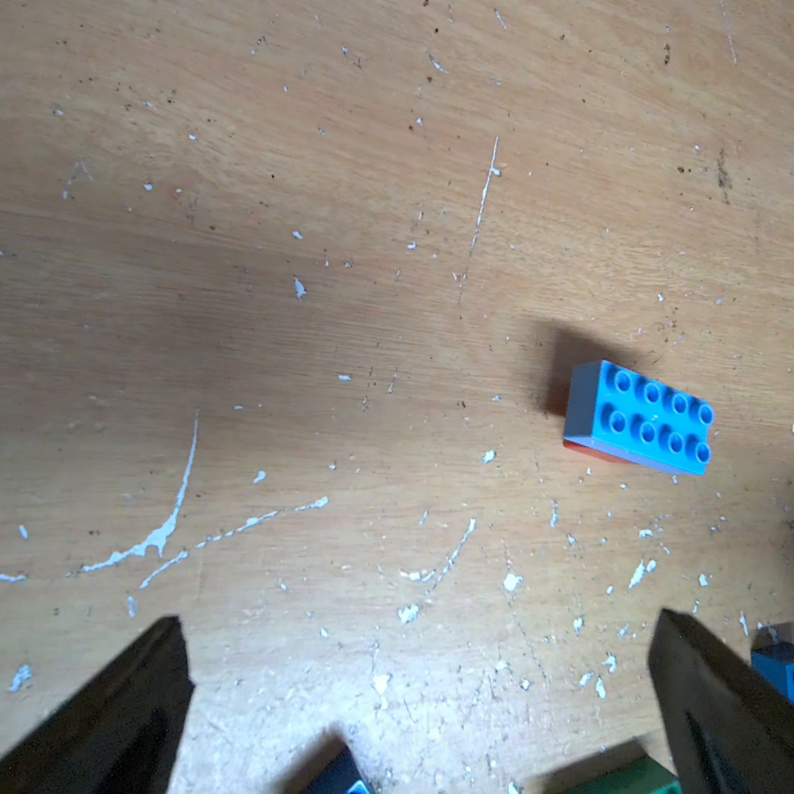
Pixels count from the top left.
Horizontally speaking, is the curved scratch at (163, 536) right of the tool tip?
No
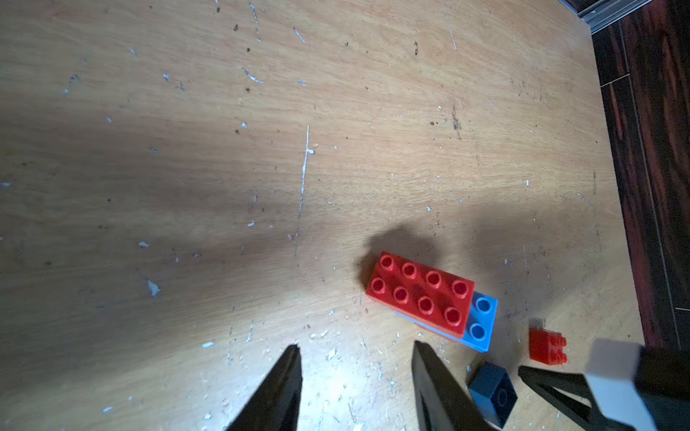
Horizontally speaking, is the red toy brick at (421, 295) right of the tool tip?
Yes
